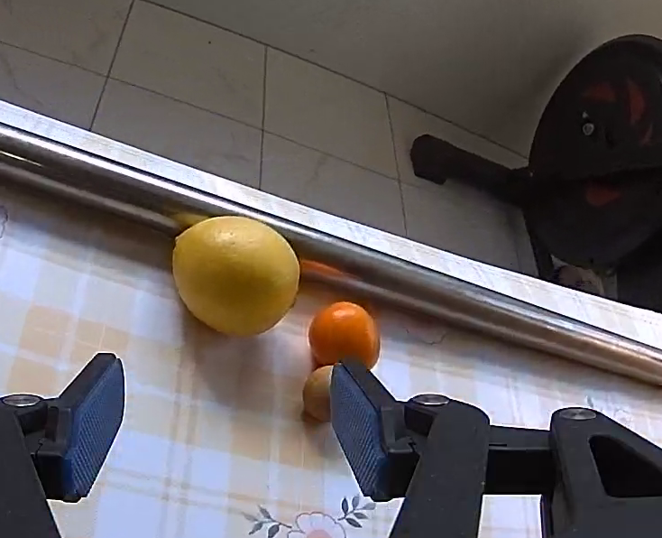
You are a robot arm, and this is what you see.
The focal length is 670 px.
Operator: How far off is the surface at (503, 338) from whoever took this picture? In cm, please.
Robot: 43.5 cm
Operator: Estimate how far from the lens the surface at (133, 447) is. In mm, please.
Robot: 278 mm
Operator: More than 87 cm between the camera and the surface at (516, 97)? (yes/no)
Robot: yes
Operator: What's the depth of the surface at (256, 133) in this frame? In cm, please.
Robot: 121.9 cm
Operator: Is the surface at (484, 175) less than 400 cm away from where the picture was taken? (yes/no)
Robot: yes
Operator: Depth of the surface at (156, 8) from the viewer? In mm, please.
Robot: 1284 mm
